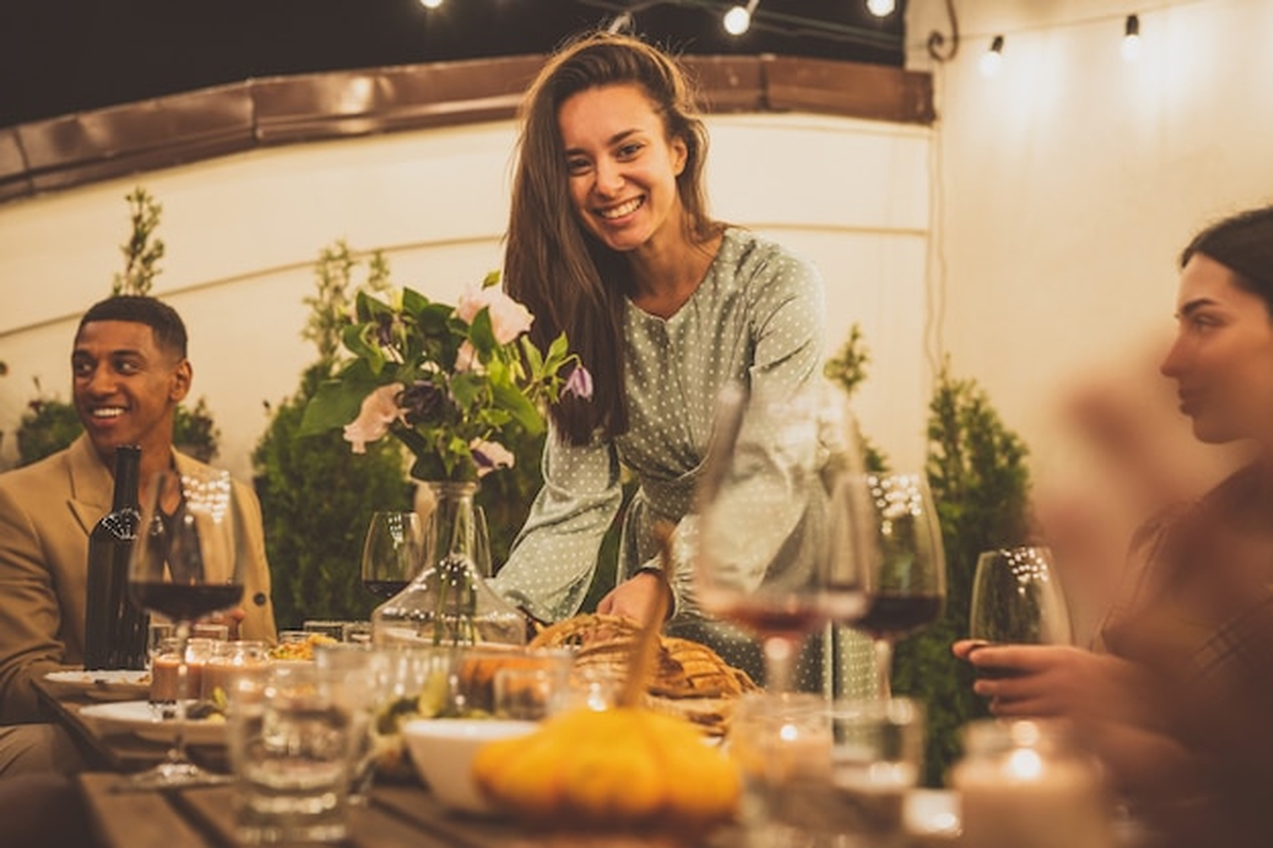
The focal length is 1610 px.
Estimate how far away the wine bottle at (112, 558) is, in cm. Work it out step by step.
Endpoints: (117, 447), (116, 669)
Real size ≈ 37.9 cm
Size in the image = sqrt((117 - 116)^2 + (669 - 447)^2) = 222 px
Distance from the camera = focal length * real size / size in the image = 1610 * 37.9 / 222 = 274.9 cm
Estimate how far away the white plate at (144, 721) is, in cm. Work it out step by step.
Endpoints: (79, 711), (226, 733)
Real size ≈ 15.7 cm
Size in the image = sqrt((226 - 79)^2 + (733 - 711)^2) = 149 px
Distance from the camera = focal length * real size / size in the image = 1610 * 15.7 / 149 = 169.6 cm
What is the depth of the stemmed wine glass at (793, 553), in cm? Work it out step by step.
Endpoints: (822, 380), (820, 689)
Real size ≈ 22.1 cm
Size in the image = sqrt((822 - 820)^2 + (689 - 380)^2) = 309 px
Distance from the camera = focal length * real size / size in the image = 1610 * 22.1 / 309 = 115.1 cm
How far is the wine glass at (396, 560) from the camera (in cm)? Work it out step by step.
Endpoints: (385, 511), (385, 599)
Real size ≈ 12.7 cm
Size in the image = 599 - 511 = 88 px
Distance from the camera = focal length * real size / size in the image = 1610 * 12.7 / 88 = 232.4 cm
